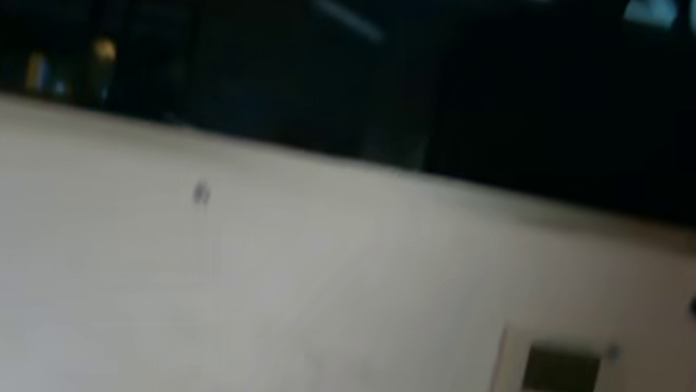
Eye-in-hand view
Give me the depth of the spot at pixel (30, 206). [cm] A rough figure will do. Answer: Looks like 58 centimetres.
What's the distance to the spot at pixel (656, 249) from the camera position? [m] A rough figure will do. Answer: Around 0.73 metres.
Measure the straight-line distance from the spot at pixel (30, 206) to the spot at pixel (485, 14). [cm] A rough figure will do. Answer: Somewhere around 50 centimetres.
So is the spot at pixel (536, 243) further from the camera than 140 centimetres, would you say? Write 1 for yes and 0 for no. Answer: 0
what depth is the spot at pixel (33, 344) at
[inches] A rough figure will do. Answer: It's roughly 23 inches from the lens.
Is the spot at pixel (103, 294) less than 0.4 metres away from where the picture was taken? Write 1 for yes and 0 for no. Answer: 0
